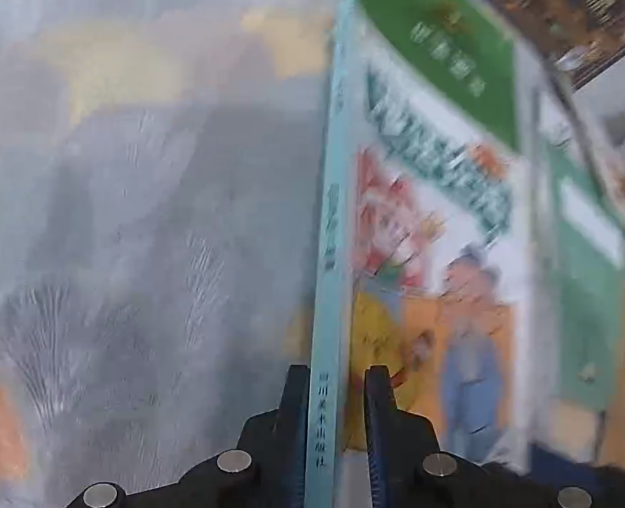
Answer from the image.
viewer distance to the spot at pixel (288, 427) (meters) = 0.092
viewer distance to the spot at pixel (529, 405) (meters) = 0.209
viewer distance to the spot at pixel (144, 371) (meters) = 0.115
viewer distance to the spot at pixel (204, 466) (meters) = 0.077
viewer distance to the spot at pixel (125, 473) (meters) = 0.102
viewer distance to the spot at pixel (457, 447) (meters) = 0.168
